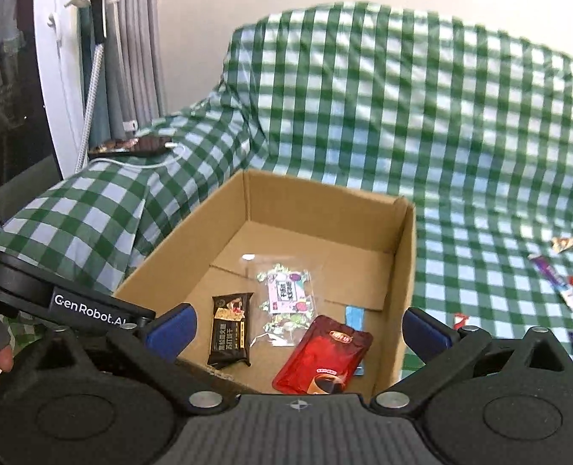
- Between the dark brown snack bar at 231,331 and the purple stick at 555,282, which is at greater depth? Tell me briefly.
- The purple stick is the more distant one.
- Distance between the phone at 133,146 and the dark brown snack bar at 231,331 please
Tell me briefly.
- 377 mm or so.
- what depth is the red pouch at 324,356 at
Tell me briefly.
- It's 343 mm away.
- Is the small blue packet at 354,316 at a shallower depth than the phone at 133,146?
- Yep
- The spot at pixel 338,160 or the spot at pixel 272,289, which one's closer? Tell me briefly.
- The spot at pixel 272,289 sits closer.
